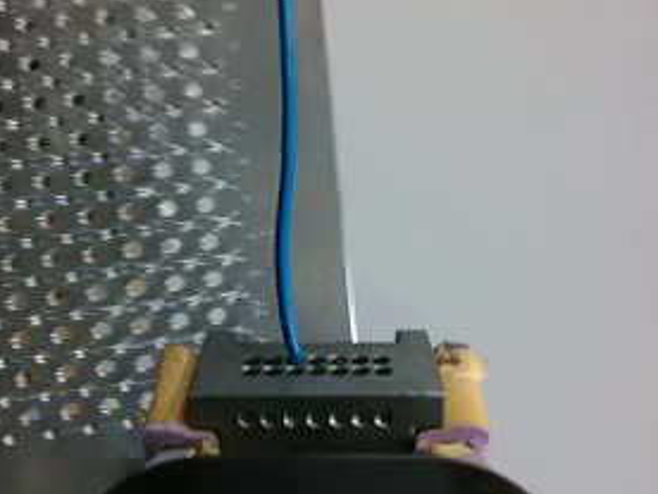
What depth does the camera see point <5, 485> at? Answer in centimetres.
about 37 cm
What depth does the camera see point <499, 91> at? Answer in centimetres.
about 41 cm
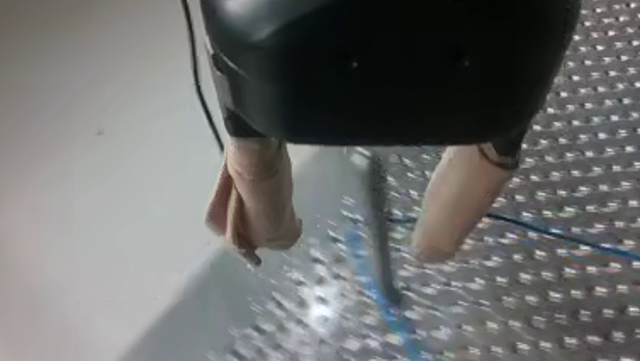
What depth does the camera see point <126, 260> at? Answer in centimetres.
about 38 cm
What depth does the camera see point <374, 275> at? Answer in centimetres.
about 34 cm
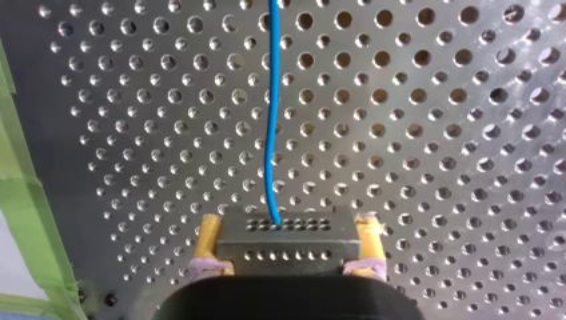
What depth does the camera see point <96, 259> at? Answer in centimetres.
about 32 cm
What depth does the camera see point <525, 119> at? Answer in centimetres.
about 21 cm
